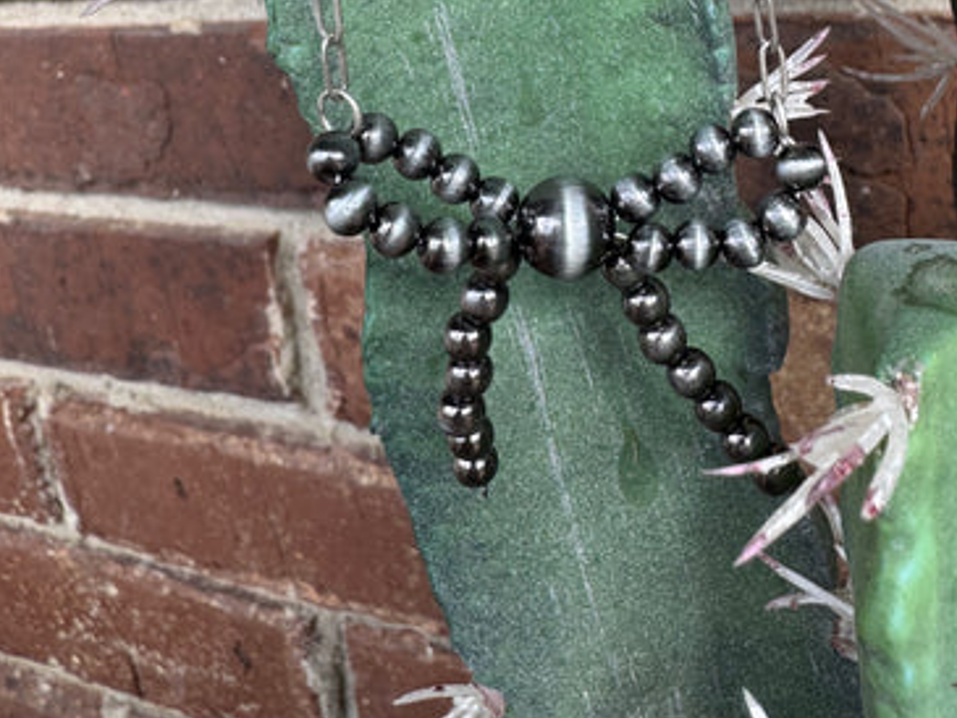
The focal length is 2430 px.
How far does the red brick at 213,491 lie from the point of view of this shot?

86.2 centimetres

